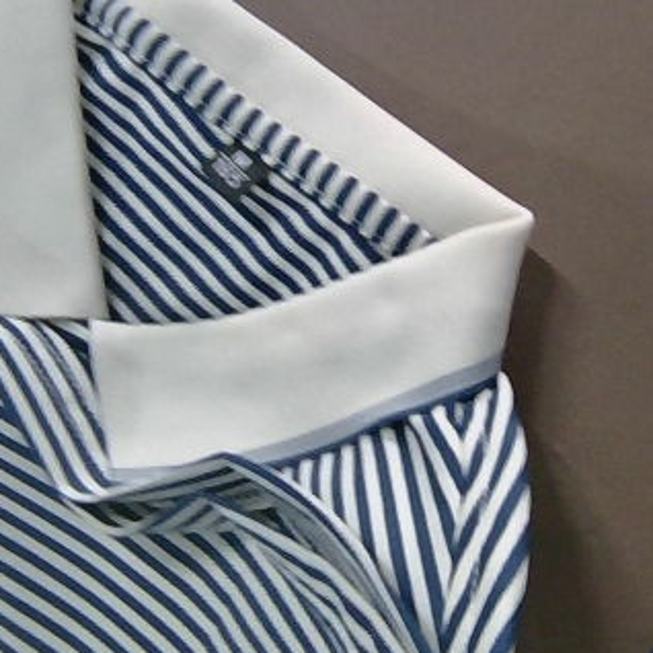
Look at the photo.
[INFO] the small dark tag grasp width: 0.6in
